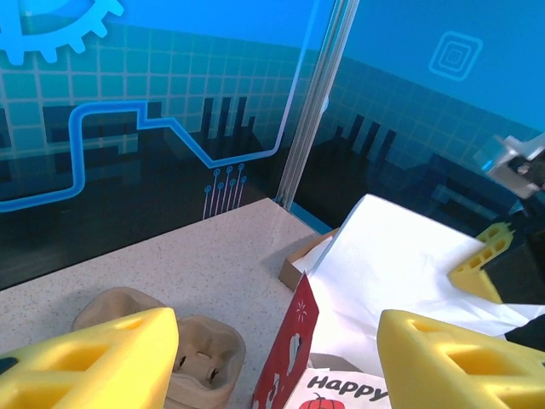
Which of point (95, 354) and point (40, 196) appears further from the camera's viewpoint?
point (40, 196)

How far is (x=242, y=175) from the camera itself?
81.4 cm

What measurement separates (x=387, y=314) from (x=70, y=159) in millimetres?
536

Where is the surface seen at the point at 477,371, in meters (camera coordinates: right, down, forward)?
(0.043, 0.035, 0.069)

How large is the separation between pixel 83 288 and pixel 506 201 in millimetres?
778

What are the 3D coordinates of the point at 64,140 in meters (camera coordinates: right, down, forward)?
(-0.301, -0.092, 0.474)

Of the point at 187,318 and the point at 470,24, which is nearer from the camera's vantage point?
the point at 187,318

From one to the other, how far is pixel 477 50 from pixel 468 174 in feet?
0.74

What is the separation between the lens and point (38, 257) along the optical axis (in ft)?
1.76

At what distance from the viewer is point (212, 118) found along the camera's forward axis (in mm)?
652

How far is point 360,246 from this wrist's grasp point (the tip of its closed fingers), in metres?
0.21

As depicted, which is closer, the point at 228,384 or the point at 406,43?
the point at 228,384

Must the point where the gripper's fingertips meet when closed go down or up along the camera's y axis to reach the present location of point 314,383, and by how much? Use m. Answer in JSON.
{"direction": "down", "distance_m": 0.108}

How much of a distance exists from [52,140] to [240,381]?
0.44 metres

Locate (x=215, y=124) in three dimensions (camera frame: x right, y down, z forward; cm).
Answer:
(-11.5, -15.9, 66.5)

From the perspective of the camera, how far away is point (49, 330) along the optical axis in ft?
1.59

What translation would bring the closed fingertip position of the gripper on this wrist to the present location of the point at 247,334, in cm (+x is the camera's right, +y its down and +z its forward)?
(-4.4, 18.7, 46.9)

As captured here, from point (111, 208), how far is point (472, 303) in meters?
0.56

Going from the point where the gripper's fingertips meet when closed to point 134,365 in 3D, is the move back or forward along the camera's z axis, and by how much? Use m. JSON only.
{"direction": "back", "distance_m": 0.025}

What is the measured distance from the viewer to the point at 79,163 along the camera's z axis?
19.97 inches

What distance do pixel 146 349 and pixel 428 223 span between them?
250mm

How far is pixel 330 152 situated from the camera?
85.7 centimetres

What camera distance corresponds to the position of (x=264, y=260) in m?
0.73

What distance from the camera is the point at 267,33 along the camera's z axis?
0.64 m

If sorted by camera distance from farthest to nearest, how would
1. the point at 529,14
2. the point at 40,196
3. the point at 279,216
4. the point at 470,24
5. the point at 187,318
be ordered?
the point at 279,216 → the point at 470,24 → the point at 529,14 → the point at 40,196 → the point at 187,318

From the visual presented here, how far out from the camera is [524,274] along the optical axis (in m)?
0.24

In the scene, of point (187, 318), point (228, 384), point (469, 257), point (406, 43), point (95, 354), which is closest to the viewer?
point (95, 354)
